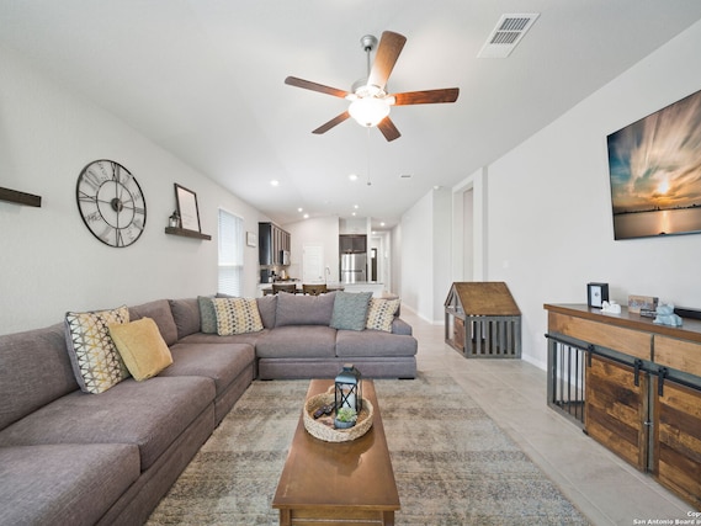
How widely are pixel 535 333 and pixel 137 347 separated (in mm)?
4137

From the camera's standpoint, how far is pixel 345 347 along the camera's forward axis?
3.05 m

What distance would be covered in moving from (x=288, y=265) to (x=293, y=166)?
477cm

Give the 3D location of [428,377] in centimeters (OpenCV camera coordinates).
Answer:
(86, 128, 316)

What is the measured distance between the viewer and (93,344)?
5.85 ft

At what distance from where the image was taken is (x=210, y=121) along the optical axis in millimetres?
2885

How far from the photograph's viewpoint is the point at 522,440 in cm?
202

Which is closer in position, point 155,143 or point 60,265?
point 60,265

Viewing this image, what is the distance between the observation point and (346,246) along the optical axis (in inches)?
370

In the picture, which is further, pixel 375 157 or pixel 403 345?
pixel 375 157

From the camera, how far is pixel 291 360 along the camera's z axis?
3050mm

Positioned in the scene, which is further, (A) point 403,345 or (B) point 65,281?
(A) point 403,345

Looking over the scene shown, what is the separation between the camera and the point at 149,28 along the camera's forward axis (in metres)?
1.76

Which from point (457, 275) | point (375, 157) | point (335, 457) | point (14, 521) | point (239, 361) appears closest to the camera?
point (14, 521)

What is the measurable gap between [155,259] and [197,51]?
2.24 metres

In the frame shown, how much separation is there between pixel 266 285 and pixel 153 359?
13.9ft

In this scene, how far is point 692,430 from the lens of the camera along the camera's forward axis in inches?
57.0

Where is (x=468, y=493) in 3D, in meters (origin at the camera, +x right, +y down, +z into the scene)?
(0.64, 1.25, 1.54)

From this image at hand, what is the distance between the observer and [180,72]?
84.6 inches

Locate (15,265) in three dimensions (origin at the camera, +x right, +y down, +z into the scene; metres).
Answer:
(-2.18, 0.02, 1.79)

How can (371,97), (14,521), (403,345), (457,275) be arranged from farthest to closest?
(457,275) → (403,345) → (371,97) → (14,521)

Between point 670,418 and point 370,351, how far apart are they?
2136mm

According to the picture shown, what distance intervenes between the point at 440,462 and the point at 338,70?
2887mm
